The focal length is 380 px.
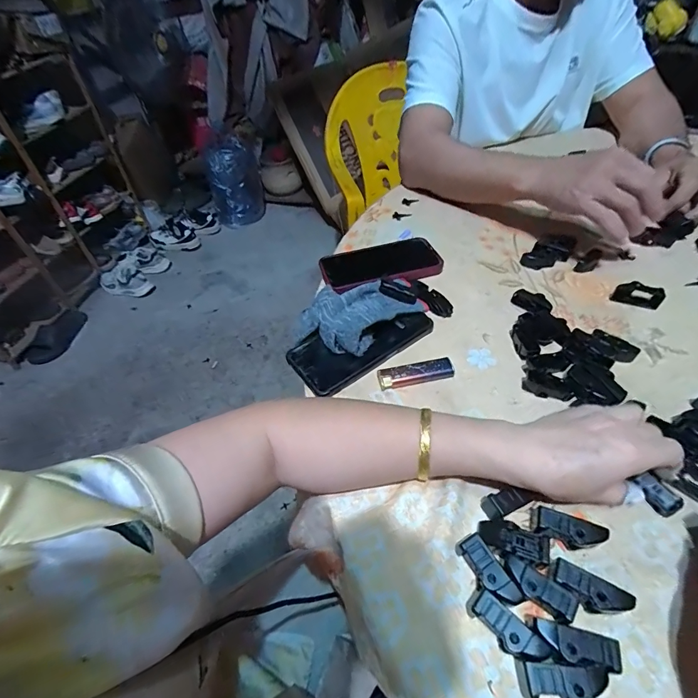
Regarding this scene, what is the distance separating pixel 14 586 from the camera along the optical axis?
0.524ft

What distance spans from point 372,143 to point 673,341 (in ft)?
4.37

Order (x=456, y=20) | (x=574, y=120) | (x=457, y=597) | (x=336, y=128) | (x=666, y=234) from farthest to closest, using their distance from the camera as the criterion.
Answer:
(x=336, y=128), (x=574, y=120), (x=456, y=20), (x=666, y=234), (x=457, y=597)

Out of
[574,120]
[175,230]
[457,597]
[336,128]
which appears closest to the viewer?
[457,597]

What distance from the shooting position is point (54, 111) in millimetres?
1718

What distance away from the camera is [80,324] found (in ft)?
5.69

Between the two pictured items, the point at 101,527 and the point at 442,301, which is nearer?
the point at 101,527

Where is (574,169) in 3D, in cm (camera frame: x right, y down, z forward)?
(27.8, -22.1, 46.3)

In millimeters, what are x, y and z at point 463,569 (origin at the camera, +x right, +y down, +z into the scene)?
(87, 166, 284)

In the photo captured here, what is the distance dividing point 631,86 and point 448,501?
90.3 cm

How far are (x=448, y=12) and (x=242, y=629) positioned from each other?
3.192ft

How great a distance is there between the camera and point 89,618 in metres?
0.18

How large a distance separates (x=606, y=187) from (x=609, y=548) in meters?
0.38

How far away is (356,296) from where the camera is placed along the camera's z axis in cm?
42.9

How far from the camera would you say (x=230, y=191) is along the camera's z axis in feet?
7.09

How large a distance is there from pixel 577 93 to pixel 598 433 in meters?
0.84

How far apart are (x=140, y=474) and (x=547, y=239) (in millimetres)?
555

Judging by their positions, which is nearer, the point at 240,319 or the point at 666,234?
the point at 666,234

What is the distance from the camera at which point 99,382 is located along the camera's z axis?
1644 millimetres

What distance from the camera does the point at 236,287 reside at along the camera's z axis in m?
1.90

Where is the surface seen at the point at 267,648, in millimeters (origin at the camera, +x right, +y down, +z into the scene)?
(-96, 352, 443)

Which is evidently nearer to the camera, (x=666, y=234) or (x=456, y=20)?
(x=666, y=234)

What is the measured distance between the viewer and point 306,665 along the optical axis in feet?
1.46
